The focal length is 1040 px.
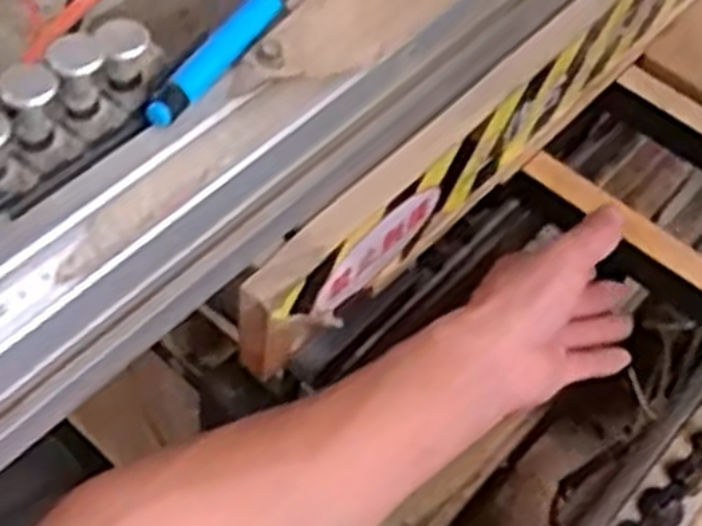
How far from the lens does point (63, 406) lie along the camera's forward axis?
1.245ft

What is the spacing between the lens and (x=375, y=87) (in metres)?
0.434

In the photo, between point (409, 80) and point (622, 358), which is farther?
point (622, 358)

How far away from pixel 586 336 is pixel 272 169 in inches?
12.35

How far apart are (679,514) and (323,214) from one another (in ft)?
1.159

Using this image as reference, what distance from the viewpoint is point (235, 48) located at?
394 millimetres

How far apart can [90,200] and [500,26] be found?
258mm

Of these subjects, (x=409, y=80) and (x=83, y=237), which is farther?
(x=409, y=80)

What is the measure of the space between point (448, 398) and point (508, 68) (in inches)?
7.85

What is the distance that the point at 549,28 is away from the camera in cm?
62.3

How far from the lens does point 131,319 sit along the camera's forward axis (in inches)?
15.39

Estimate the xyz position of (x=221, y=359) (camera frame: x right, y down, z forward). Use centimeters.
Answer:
(-10.0, 7.4, 79.8)

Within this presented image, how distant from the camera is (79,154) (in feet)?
1.181

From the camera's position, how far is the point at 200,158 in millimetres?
373

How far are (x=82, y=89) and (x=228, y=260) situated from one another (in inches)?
3.81

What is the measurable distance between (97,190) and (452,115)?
27.4cm

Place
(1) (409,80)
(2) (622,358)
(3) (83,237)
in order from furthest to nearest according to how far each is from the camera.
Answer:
(2) (622,358)
(1) (409,80)
(3) (83,237)

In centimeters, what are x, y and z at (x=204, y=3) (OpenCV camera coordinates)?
(-6.6, -11.7, 46.1)

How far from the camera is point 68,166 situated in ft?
1.171

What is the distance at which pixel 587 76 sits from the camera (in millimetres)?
699

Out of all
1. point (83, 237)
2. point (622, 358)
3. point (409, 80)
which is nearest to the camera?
point (83, 237)

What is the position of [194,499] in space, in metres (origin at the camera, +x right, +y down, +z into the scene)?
(-0.063, 0.094, 0.413)
